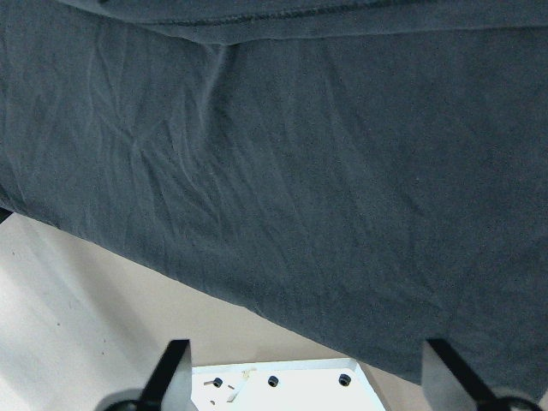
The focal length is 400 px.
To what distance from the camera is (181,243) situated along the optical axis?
0.374m

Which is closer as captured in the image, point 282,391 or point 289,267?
point 289,267

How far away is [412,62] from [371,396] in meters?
0.281

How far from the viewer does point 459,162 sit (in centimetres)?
22.7

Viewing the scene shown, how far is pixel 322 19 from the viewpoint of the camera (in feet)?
0.754

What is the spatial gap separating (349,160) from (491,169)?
0.082 meters

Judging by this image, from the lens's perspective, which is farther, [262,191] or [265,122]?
[262,191]

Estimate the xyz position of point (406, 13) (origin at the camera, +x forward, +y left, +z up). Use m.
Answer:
(0.208, -0.069, 0.101)

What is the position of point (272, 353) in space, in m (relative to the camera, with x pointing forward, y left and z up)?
(0.404, 0.002, -0.152)

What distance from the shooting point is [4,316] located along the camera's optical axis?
0.681 metres

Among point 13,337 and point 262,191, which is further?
point 13,337

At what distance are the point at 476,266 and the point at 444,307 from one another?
0.041 meters

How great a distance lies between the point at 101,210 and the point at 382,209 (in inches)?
11.30

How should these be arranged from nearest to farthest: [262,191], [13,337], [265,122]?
[265,122] → [262,191] → [13,337]

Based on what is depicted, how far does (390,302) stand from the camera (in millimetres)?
289

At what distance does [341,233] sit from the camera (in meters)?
0.285

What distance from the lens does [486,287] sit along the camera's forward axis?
24.6cm

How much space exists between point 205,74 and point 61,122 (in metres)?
0.178

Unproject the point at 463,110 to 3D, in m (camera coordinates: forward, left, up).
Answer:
(0.215, -0.103, 0.051)

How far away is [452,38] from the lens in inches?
8.04

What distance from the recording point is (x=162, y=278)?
1.433 feet

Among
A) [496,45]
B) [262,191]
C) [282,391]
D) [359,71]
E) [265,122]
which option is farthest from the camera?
[282,391]

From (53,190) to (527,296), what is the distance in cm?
43.8
